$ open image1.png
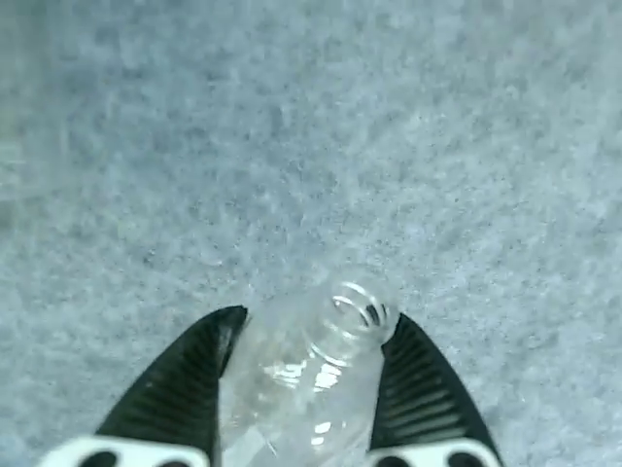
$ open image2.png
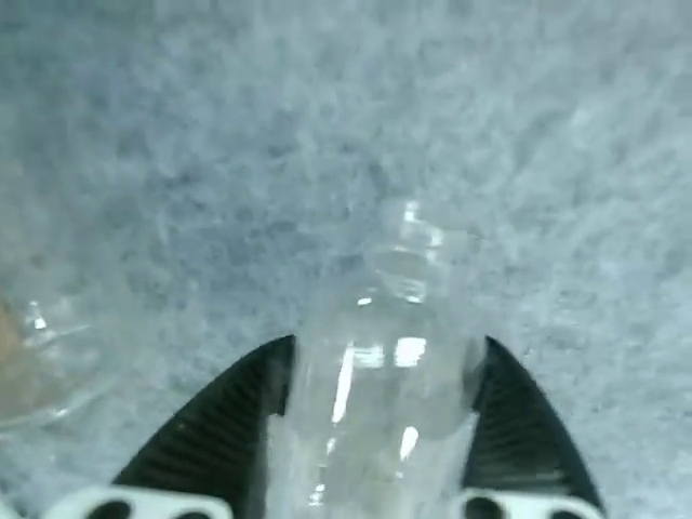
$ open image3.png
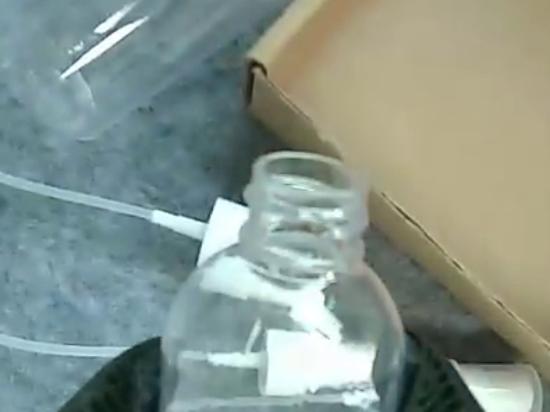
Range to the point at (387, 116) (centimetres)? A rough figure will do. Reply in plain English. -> The camera is separated from the point at (387, 116) by 21cm.
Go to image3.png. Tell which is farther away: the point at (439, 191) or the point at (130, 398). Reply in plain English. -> Of the point at (439, 191) and the point at (130, 398), the one with the larger depth is the point at (439, 191).
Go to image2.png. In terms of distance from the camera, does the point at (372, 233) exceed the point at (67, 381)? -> nope
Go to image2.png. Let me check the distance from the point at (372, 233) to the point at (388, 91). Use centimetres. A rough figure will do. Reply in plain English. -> Straight-line distance, the point at (372, 233) to the point at (388, 91): 3cm.
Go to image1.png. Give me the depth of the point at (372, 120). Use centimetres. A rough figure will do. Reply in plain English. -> Looking through the camera, the point at (372, 120) is about 14cm away.
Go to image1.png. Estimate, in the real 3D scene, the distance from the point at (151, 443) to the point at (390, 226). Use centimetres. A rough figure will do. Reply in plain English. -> The estimated distance from the point at (390, 226) to the point at (151, 443) is 11cm.
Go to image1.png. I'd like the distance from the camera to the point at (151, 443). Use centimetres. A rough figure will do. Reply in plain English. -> The camera is separated from the point at (151, 443) by 8cm.
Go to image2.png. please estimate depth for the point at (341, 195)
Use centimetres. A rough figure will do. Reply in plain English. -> The distance from the camera to the point at (341, 195) is 11cm.
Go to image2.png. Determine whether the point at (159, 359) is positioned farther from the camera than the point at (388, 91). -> yep
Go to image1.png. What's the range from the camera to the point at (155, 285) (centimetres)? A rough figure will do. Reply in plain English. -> The distance from the camera to the point at (155, 285) is 17cm.
